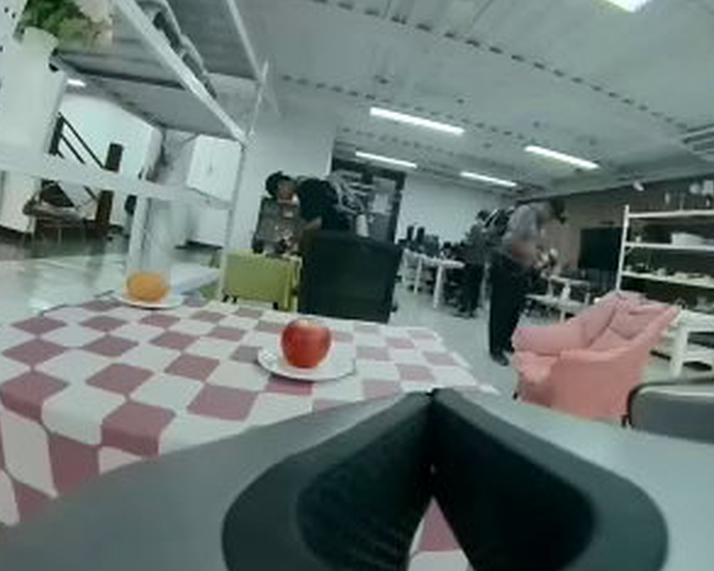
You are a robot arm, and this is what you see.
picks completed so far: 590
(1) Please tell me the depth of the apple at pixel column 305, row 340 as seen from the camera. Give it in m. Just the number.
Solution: 0.60
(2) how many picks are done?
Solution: 590 picks
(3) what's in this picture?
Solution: A gripper is in front of a checkered table with fruit on white plates, with people and furniture in a large room behind.
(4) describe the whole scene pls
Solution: A dark gripper points at a table with a red and white checkered cloth, where a red apple and an orange-coloured fruit sit on separate white plates. Behind it is a workshop-like room with a pink armchair, a black chair, desks and white shelves. A few people are standing or bending over in the background under ceiling strip lights.
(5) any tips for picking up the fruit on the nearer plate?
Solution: Close the gripper gently around its sides so it doesn't bruise or roll off the plate.
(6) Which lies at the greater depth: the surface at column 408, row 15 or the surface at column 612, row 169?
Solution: surface at column 612, row 169
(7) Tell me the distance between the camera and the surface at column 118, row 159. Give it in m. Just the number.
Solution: 4.10
